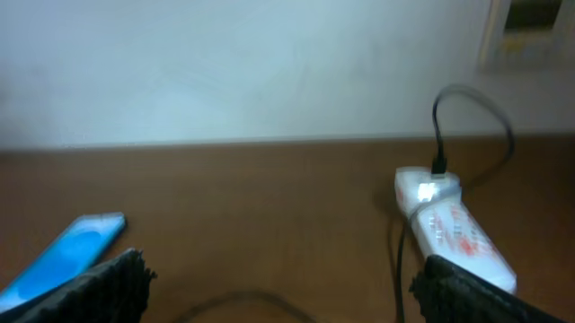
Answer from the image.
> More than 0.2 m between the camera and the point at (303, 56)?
Yes.
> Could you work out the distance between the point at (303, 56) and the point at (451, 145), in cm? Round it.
34 cm.
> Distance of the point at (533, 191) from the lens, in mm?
416 mm.
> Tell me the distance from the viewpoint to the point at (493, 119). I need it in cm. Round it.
59 cm.
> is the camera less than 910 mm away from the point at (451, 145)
Yes.
